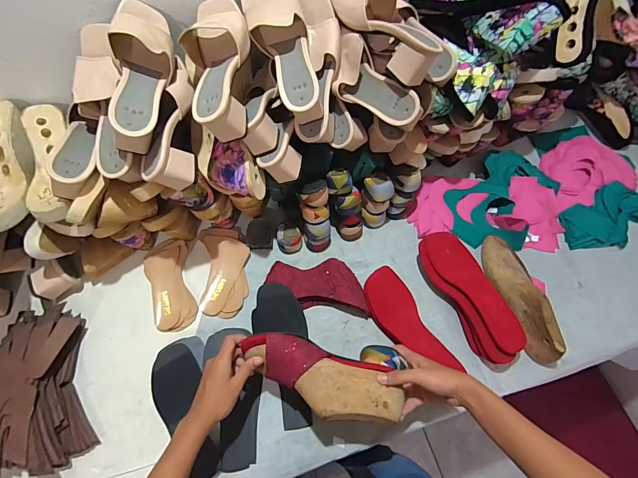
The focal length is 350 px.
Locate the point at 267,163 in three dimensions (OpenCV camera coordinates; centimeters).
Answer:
(-8.2, -12.0, 54.8)

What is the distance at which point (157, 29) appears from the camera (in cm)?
49.9

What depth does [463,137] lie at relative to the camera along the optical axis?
706 mm

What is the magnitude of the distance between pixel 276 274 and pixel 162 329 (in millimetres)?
229

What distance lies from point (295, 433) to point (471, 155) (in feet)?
2.252

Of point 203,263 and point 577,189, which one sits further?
point 577,189

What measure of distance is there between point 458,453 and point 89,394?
1.163 metres

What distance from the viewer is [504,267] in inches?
26.45

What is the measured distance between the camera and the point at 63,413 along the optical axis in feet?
1.810

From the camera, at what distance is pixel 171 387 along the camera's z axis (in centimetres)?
58.9

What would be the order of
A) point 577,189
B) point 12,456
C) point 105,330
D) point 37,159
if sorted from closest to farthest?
point 12,456, point 37,159, point 105,330, point 577,189

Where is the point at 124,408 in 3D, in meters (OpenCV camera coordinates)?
(-0.323, 0.280, 0.578)

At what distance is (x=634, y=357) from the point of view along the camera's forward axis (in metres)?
1.092

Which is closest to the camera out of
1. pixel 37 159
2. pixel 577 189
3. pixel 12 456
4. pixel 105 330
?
pixel 12 456

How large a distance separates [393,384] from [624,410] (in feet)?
4.242

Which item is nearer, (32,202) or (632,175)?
(32,202)

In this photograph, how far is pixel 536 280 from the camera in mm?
700

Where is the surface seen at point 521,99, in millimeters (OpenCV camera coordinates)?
(381, -265, 665)

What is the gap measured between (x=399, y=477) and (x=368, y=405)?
16.0 centimetres

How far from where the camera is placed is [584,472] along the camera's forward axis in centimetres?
35.8

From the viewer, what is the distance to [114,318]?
64.6 cm

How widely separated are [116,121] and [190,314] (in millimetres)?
365
